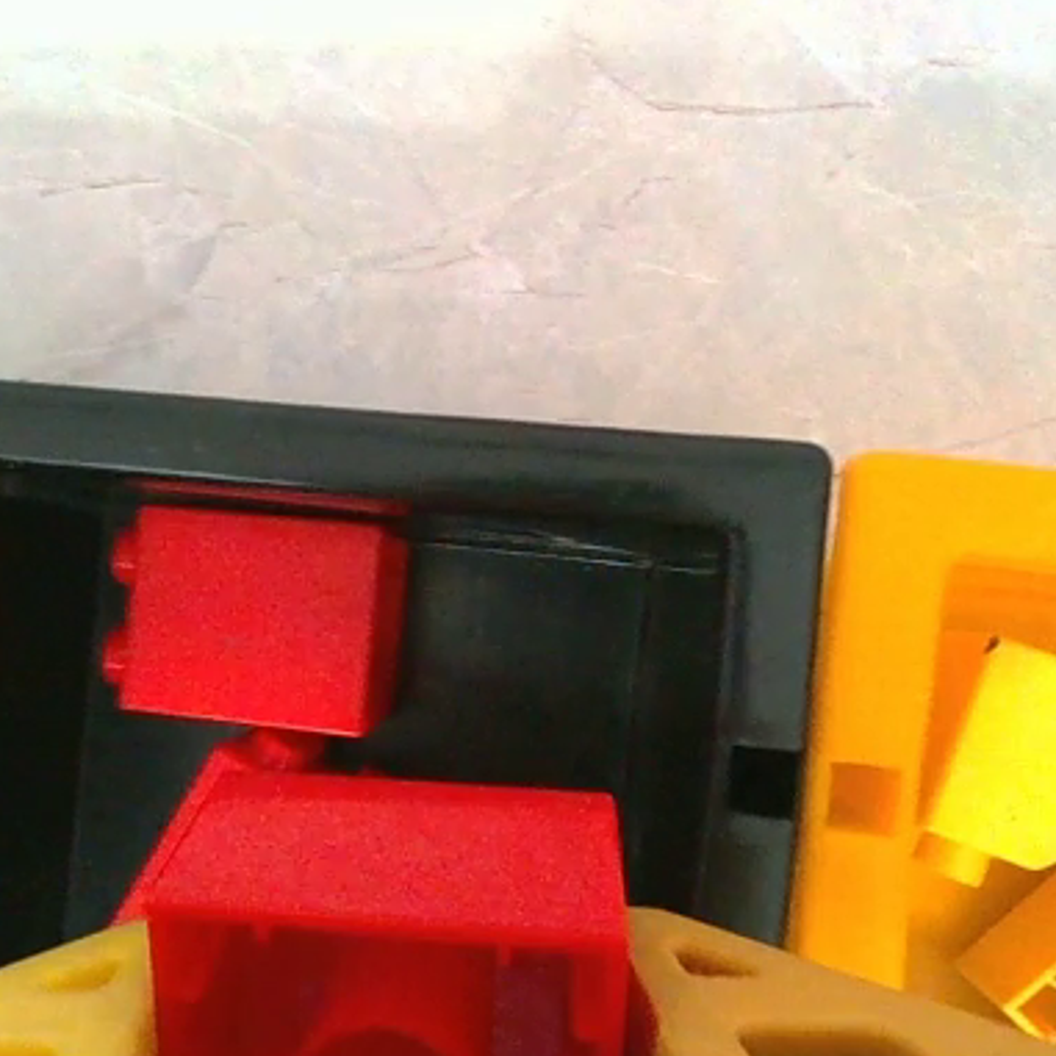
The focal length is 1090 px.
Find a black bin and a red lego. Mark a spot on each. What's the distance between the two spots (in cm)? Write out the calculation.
Black bin: at (281, 436), depth ≈ 11.8 cm
Red lego: at (392, 1004), depth ≈ 7.4 cm
Offset in the image plane ≈ 4.5 cm
Depth offset = 11.8 − 7.4 = 4.4 cm
Distance = √(offset in the image plane² + depth offset²) = √(4.5² + 4.4²) = 6.3 cm
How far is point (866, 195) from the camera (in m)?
0.18
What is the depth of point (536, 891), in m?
0.08
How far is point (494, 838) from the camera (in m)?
0.08
